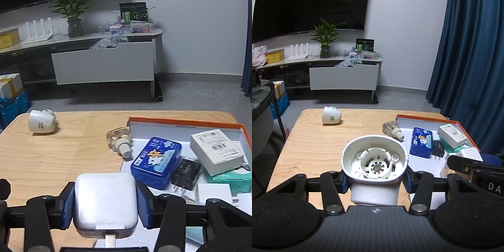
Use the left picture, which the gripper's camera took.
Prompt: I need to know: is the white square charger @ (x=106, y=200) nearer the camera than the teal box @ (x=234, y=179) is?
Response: yes

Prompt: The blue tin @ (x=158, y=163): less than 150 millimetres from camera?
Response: no

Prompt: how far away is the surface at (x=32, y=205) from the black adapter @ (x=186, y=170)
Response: about 271 millimetres

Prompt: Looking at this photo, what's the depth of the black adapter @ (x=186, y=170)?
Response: about 320 millimetres

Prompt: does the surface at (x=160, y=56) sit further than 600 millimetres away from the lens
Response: yes

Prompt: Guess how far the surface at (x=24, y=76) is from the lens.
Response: about 1399 millimetres

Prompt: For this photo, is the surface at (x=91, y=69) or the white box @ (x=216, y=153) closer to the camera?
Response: the white box @ (x=216, y=153)

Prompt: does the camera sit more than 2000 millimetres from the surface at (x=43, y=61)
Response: no

